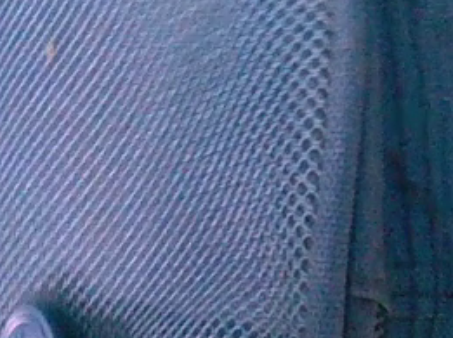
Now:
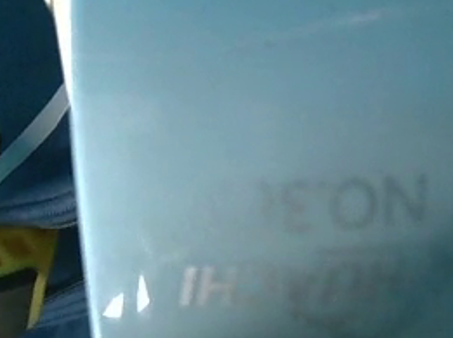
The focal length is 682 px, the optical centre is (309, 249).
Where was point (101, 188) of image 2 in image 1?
moved
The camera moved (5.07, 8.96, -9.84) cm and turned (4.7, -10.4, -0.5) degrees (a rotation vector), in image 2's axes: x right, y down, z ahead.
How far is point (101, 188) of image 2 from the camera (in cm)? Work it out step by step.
Match in image 1: it moved, so can't triangulate
Depth by eye ≈ 5.0 cm
